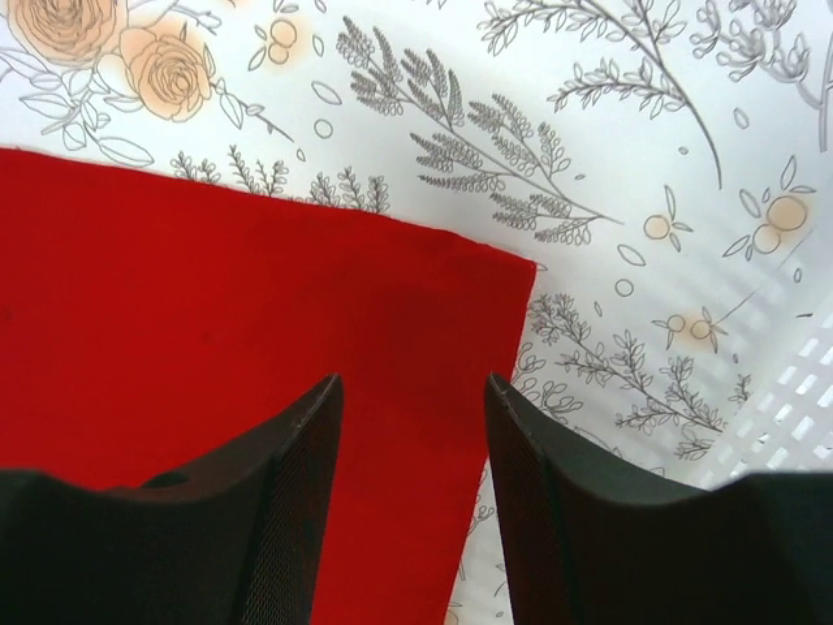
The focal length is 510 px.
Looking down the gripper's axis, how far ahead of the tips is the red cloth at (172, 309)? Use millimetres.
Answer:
42
